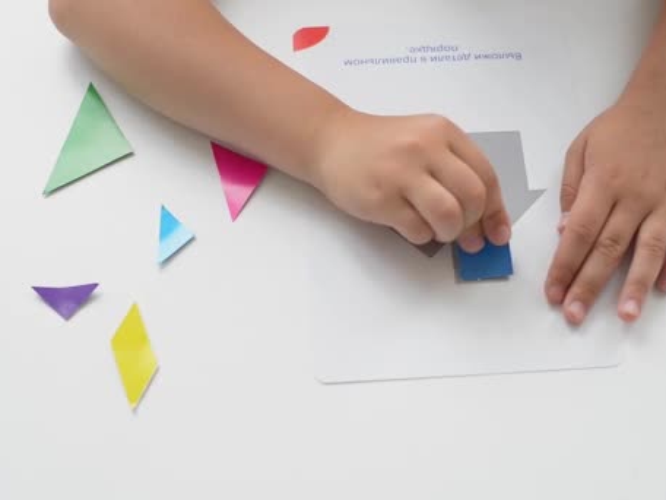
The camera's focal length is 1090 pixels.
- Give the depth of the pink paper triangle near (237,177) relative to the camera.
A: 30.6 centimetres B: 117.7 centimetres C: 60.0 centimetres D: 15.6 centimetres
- C: 60.0 centimetres
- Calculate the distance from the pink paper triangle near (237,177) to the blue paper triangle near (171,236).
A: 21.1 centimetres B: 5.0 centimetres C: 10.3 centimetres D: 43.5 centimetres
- B: 5.0 centimetres
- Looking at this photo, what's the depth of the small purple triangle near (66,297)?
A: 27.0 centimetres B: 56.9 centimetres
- B: 56.9 centimetres
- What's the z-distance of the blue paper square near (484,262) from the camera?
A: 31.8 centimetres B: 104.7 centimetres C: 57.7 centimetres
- C: 57.7 centimetres
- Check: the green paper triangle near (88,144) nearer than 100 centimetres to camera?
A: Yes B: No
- A: Yes
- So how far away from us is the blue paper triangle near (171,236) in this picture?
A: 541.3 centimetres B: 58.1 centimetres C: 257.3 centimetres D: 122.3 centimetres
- B: 58.1 centimetres
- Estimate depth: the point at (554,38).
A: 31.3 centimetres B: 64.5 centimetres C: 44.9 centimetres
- B: 64.5 centimetres
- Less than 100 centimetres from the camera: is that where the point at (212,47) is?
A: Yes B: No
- A: Yes
